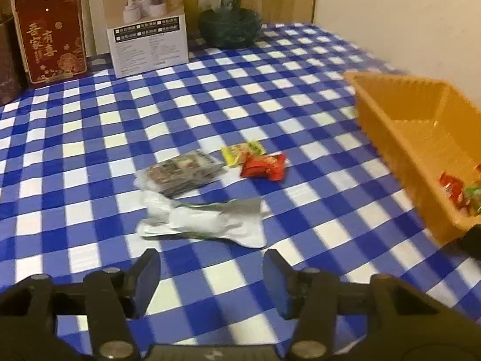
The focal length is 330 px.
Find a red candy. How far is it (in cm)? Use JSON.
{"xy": [263, 166], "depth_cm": 33.7}
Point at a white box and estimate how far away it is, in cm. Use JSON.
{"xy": [145, 18], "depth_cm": 48.0}
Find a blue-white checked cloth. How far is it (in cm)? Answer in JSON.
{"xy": [89, 161], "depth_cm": 36.7}
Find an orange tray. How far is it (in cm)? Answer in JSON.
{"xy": [416, 106], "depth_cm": 42.1}
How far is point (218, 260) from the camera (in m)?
0.274
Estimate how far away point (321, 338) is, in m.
0.062
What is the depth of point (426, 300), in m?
0.069
